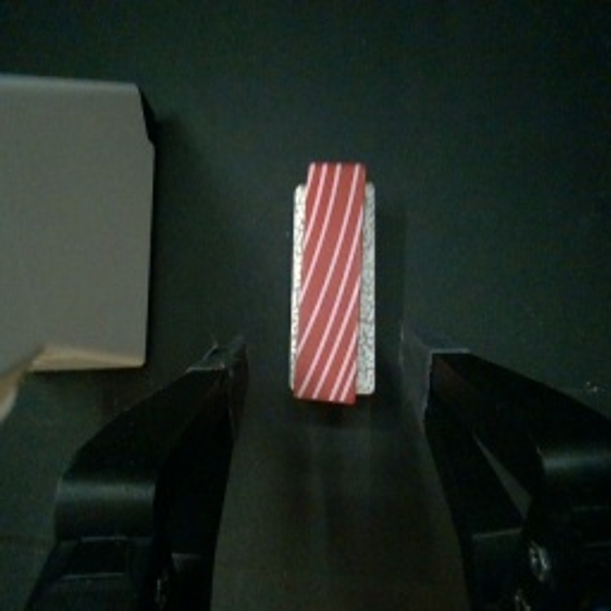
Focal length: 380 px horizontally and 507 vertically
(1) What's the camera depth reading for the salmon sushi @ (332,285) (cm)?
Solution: 14.4 centimetres
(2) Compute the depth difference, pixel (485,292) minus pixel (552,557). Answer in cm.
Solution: 9.3 centimetres
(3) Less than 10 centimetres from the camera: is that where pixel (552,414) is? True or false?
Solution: true
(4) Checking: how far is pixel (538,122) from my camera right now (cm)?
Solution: 16.8 centimetres
